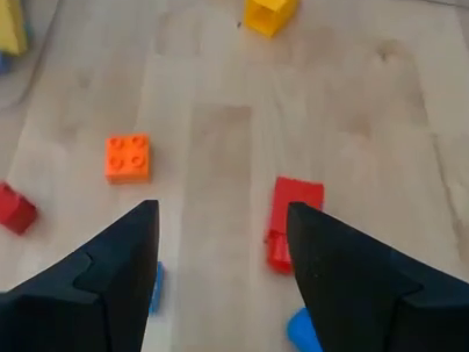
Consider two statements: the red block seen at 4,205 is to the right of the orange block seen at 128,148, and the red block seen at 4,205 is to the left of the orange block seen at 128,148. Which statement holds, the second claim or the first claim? The second claim
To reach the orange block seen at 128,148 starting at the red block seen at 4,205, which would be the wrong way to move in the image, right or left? Left
